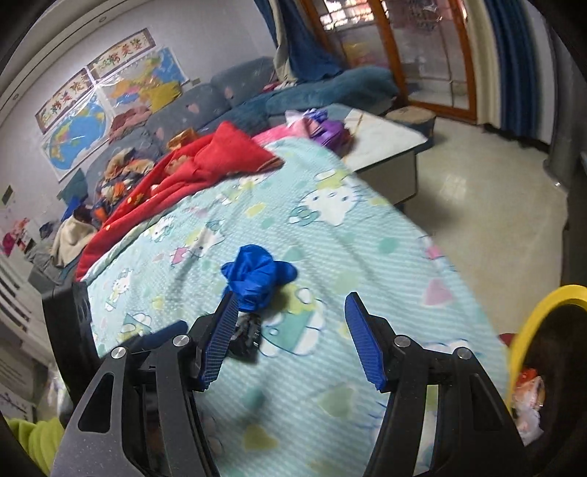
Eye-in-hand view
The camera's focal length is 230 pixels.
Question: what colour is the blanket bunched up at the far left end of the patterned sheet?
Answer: bright red

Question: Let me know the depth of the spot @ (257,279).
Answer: 0.211 m.

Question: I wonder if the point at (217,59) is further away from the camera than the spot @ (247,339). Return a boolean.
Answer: True

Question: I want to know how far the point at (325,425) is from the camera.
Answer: 0.123 m.

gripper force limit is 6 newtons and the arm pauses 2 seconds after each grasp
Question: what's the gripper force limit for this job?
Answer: the gripper force limit is 6 newtons.

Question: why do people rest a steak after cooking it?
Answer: resting lets the juices settle back into the meat so fewer run out when you cut it.

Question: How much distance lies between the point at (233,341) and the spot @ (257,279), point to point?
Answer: 0.063 m.

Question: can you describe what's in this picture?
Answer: a living room seen from a gripper camera, with a pastel animal-patterned sheet holding a small crumpled blue and black item, a cluttered sofa and wall maps behind it, and a yellow-rimmed bin on the right.

